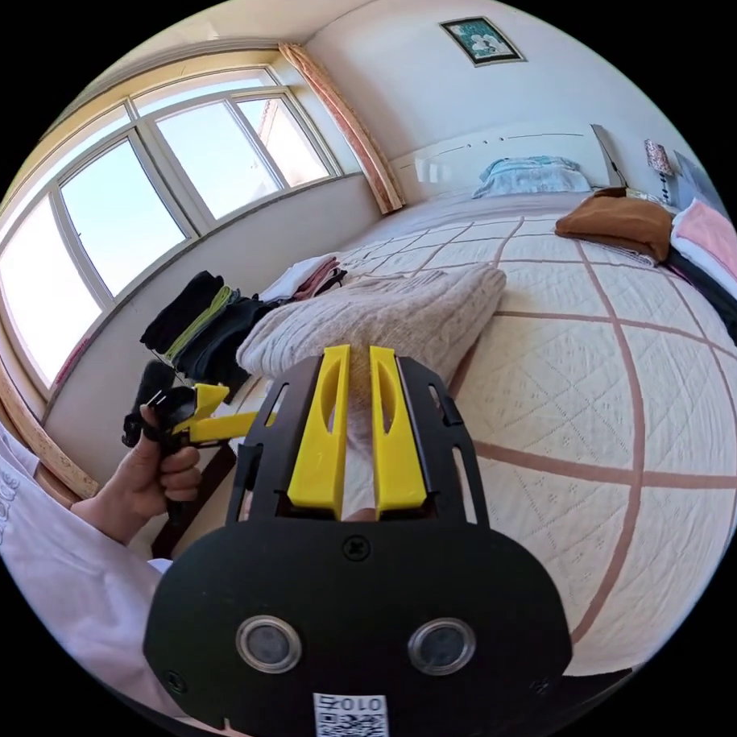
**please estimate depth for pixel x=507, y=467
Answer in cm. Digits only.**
15.7

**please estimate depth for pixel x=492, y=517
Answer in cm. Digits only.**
13.5

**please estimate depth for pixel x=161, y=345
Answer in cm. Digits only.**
60.8

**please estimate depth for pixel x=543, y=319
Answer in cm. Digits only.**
24.9

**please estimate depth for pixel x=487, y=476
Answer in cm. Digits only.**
16.0

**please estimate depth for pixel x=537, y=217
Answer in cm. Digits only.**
56.9

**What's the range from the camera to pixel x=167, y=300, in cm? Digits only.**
90.2

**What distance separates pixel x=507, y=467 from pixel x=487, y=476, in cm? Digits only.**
1.8

